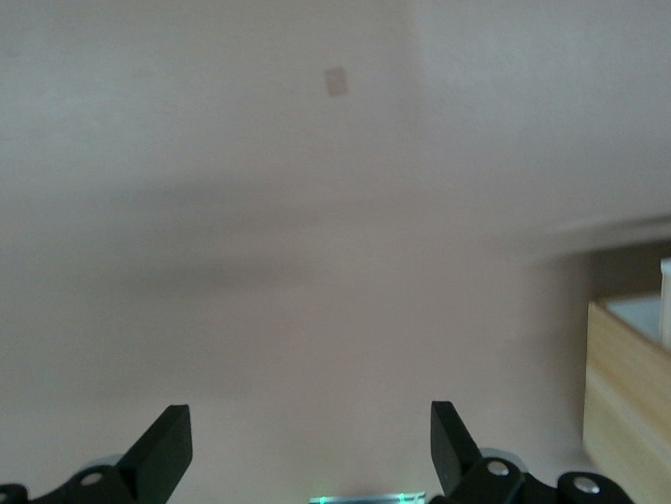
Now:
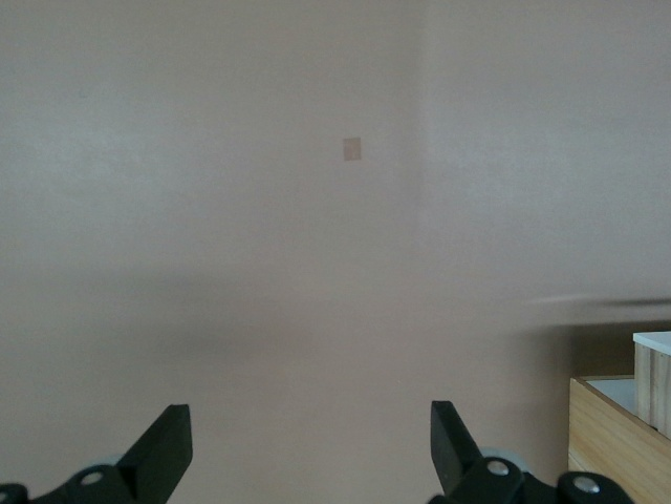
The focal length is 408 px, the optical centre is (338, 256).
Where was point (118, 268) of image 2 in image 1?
[107, 245]
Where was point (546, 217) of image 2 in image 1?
[564, 135]
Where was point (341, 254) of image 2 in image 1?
[338, 203]
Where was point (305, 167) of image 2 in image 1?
[285, 110]
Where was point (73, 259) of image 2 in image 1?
[59, 242]
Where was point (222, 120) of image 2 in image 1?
[182, 66]
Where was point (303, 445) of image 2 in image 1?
[324, 391]
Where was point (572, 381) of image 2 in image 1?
[592, 307]
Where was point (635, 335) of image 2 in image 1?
[664, 263]
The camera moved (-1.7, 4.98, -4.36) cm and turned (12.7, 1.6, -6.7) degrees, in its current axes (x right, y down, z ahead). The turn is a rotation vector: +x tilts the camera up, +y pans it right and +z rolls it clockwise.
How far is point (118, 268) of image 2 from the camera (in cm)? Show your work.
Match in image 1: (107, 245)
Lens distortion: small
Corrected for the turn = (107, 245) rotated by (-12.7, -1.6, 6.7) degrees = (87, 308)
Disparity in y = 308 - 268 = 40 px
Pixels from centre = 308 - 256 = 52 px
Depth = (focal length · move down - pixels from centre · move ahead) / disparity = (408 · 4.98 - 52 · (-4.36)) / 40 = (2031.84 - (-226.72)) / 40 = 2258.56 / 40 = 56.5 cm
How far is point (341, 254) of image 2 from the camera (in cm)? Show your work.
Match in image 1: (338, 203)
Lens distortion: small
Corrected for the turn = (338, 203) rotated by (-12.7, -1.6, 6.7) degrees = (327, 293)
Disparity in y = 293 - 254 = 39 px
Pixels from centre = 293 - 256 = 37 px
Depth = (focal length · move down - pixels from centre · move ahead) / disparity = (408 · 4.98 - 37 · (-4.36)) / 39 = (2031.84 - (-161.32)) / 39 = 2193.16 / 39 = 56.2 cm
